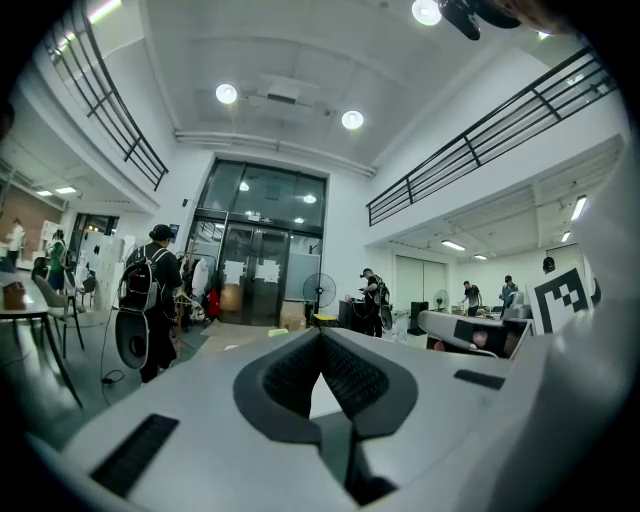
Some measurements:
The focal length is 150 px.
Q1. Camera-wise, point (318,226) or point (393,330), which is closer?
A1. point (393,330)

Q2. Camera-wise, point (456,222) or point (287,234), which is closer?
A2. point (456,222)

Q3. Camera-wise, point (237,167) or point (258,320), which is closer?
A3. point (258,320)

